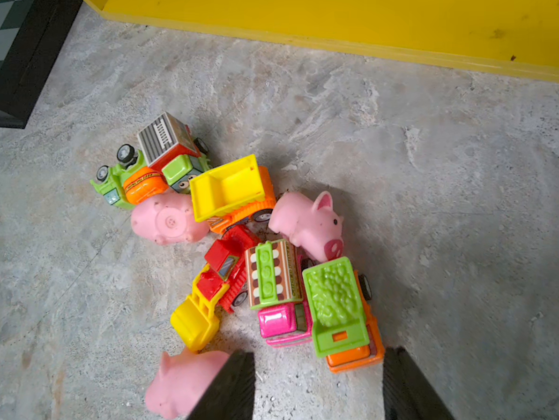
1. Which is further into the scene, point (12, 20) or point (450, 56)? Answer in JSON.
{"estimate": "point (12, 20)"}
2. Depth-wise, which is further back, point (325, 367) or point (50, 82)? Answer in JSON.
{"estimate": "point (50, 82)"}
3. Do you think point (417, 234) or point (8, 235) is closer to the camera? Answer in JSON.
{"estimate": "point (417, 234)"}
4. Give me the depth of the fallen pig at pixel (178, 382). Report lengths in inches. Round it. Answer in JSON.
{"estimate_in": 7}
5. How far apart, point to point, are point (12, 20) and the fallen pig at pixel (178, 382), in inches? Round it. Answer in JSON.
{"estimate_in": 15}
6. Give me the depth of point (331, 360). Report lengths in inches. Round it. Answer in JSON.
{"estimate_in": 6}
